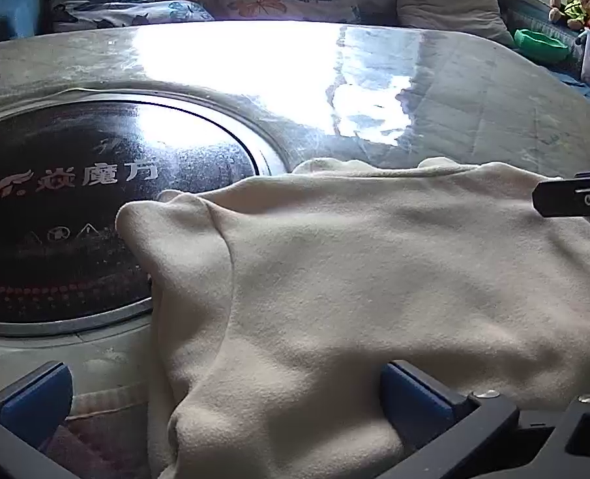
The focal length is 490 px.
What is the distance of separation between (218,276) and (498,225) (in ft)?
0.476

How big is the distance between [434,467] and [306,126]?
0.292 metres

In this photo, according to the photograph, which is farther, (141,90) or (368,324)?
(141,90)

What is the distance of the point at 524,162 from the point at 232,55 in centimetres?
29.1

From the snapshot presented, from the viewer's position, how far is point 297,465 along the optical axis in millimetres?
120

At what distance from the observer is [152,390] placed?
5.99 inches

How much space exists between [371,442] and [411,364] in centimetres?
3.4

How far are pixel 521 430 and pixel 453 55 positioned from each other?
57.2 cm

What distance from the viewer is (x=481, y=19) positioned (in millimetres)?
2052

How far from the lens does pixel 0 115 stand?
1.058 feet

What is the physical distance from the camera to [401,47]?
1.796ft

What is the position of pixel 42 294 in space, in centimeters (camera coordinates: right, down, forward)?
(-10.9, 2.4, 18.9)

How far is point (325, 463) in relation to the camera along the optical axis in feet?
0.402

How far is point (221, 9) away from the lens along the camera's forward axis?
1763 mm

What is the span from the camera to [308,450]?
12.4cm

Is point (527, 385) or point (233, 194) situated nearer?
point (527, 385)

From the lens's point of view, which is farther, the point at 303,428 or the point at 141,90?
the point at 141,90

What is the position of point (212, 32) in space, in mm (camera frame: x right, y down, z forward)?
(-89, -240, 516)

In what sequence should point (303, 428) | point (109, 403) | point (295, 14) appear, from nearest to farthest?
point (303, 428) < point (109, 403) < point (295, 14)

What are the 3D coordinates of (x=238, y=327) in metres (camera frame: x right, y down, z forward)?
(-0.018, 0.029, 0.156)

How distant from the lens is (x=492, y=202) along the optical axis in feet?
0.806

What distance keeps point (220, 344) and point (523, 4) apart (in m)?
2.720

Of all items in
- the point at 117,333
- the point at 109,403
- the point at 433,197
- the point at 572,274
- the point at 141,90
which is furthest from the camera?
the point at 141,90
